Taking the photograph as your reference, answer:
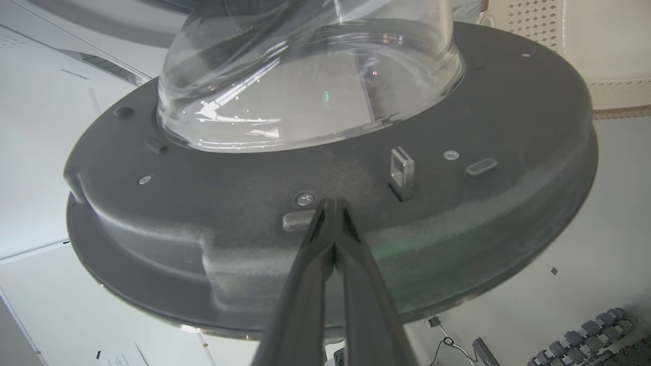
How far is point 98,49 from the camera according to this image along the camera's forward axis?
0.295 metres

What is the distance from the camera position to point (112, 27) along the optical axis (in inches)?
10.62
